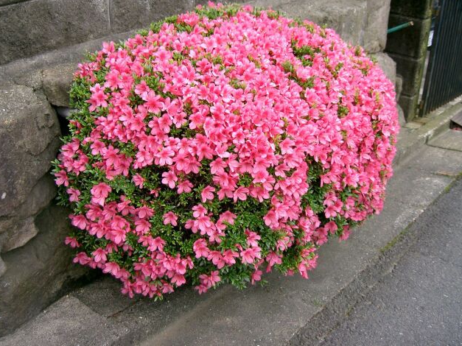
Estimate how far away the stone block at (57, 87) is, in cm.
320.7
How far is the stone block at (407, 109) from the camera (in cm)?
632.0
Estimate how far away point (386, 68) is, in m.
5.840
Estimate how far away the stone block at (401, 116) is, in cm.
619.9
